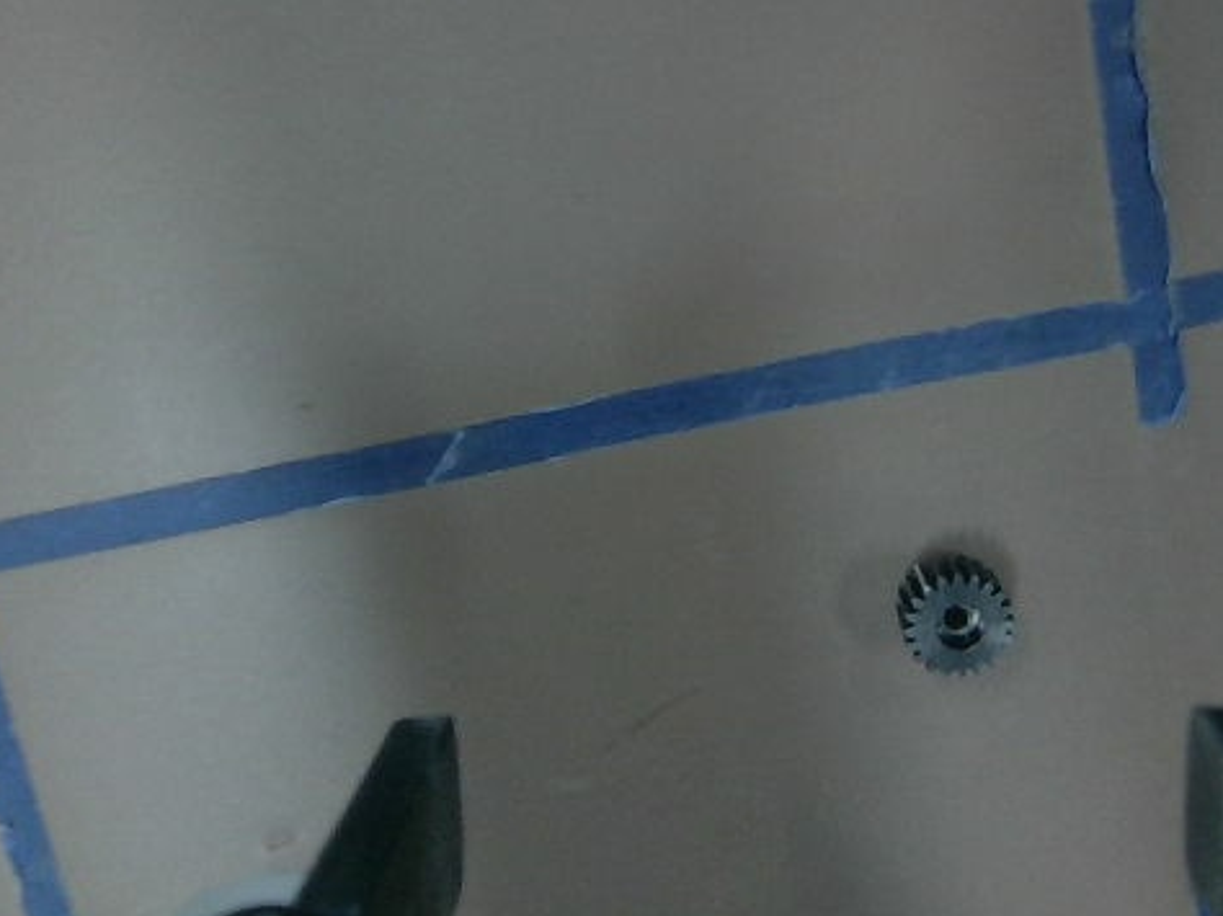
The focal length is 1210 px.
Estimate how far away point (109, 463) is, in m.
0.227
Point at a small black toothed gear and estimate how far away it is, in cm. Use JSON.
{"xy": [953, 599], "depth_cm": 23.4}
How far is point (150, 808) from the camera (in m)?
0.242
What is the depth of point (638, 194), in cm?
21.7
